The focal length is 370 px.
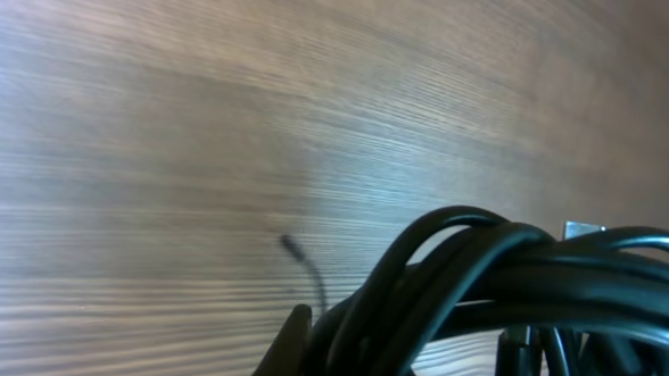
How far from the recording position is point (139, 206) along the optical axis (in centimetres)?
20.8

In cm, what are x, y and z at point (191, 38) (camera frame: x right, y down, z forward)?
(-7.9, -8.3, 20.6)

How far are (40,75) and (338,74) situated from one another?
16.4cm

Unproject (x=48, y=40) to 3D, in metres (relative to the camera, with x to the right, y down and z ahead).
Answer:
(-0.137, -0.071, 0.177)

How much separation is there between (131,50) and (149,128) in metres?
0.041

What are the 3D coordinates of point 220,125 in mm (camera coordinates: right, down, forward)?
(-68, -37, 221)

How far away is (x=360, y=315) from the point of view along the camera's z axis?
79 mm

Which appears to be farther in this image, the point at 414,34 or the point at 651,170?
the point at 651,170

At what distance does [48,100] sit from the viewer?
0.181 m

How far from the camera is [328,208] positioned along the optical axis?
0.266 m

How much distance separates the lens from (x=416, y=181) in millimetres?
302

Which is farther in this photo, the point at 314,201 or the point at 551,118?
the point at 551,118

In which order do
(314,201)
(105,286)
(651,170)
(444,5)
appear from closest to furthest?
(105,286) < (314,201) < (444,5) < (651,170)

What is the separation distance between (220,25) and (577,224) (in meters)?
0.437

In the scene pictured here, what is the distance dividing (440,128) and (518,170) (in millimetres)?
114

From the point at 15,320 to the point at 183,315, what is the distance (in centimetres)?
8.2

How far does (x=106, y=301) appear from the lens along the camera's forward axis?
208 millimetres

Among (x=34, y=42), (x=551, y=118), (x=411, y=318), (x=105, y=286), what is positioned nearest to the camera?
(x=411, y=318)

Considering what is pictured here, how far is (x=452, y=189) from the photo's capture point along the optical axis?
12.71 inches

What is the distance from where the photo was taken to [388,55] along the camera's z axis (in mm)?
268

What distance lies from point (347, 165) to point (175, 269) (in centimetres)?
13.3

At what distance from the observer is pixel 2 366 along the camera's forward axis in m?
0.191

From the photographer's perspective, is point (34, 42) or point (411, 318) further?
point (34, 42)
